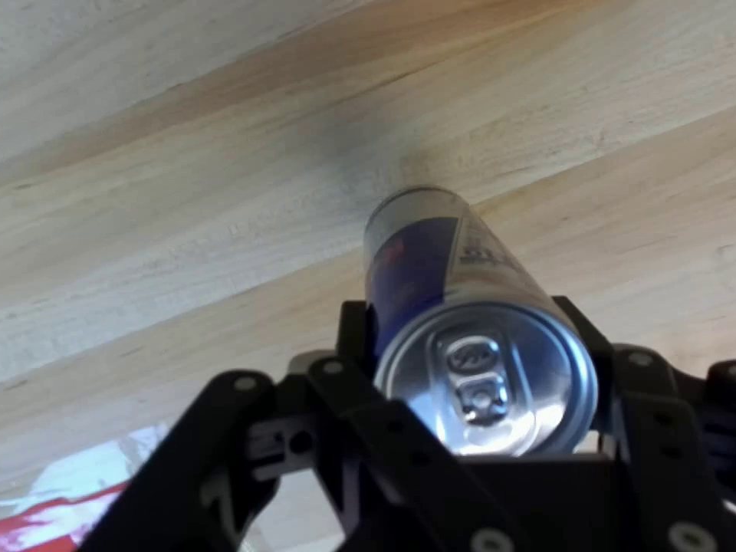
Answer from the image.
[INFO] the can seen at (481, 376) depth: 13.2 cm
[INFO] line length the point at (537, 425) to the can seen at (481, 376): 1.9 cm
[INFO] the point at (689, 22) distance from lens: 24.5 cm
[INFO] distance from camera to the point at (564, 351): 13.3 cm
